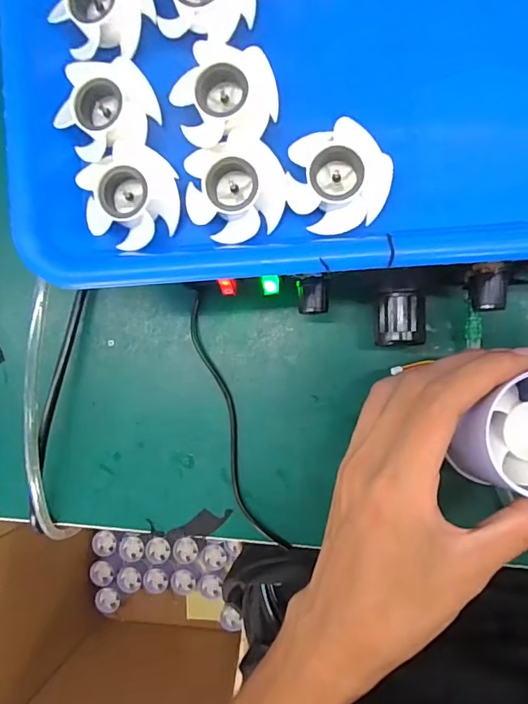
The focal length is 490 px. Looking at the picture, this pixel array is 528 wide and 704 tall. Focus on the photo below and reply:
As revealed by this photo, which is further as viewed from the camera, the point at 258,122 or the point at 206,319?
the point at 206,319

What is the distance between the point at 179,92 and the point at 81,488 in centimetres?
23.0

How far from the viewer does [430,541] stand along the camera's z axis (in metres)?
0.184

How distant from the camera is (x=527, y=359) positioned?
0.191 metres

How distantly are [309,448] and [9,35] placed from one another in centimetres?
24.9

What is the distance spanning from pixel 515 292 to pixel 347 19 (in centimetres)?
16.4

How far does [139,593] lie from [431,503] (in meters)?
0.986

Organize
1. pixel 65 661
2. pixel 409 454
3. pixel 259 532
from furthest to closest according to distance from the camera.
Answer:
pixel 65 661 → pixel 259 532 → pixel 409 454

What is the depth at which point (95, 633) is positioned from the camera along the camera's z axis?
3.095 feet

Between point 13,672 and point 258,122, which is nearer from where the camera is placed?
point 258,122

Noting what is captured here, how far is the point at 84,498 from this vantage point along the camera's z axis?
305mm

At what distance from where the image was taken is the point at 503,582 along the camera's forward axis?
359mm

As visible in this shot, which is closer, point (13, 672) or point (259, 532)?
point (259, 532)

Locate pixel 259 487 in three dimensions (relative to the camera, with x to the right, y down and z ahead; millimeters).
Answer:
(-3, 83, 292)

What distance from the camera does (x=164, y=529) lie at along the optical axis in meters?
0.299

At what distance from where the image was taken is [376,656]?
19.5cm

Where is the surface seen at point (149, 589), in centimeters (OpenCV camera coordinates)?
(-23.9, 49.6, 99.2)

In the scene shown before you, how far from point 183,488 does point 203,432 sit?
0.037 metres

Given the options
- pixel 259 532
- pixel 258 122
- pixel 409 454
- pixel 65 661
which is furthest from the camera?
pixel 65 661

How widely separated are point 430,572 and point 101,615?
0.994m

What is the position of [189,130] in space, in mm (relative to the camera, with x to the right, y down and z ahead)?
(-33, -99, 226)

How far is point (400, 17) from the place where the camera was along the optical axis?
0.227 metres

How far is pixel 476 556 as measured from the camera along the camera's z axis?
0.191 m
